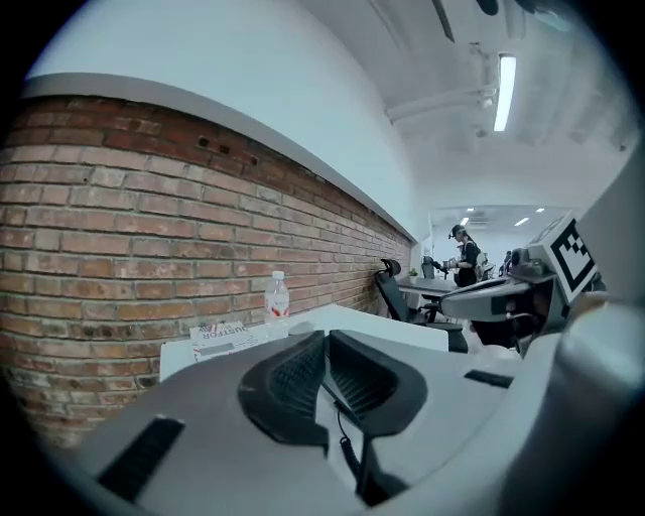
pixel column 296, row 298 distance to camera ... 68.7 cm
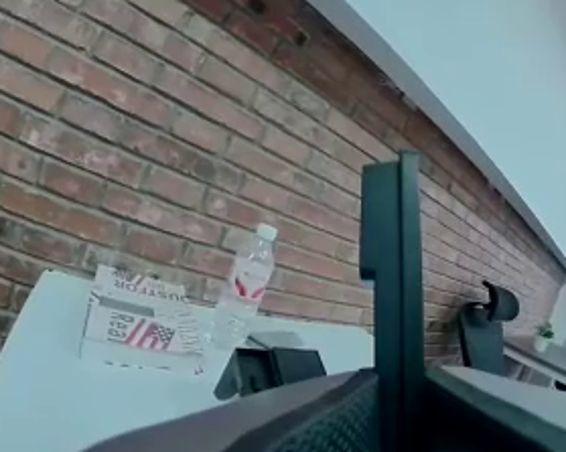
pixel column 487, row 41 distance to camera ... 70.1 cm
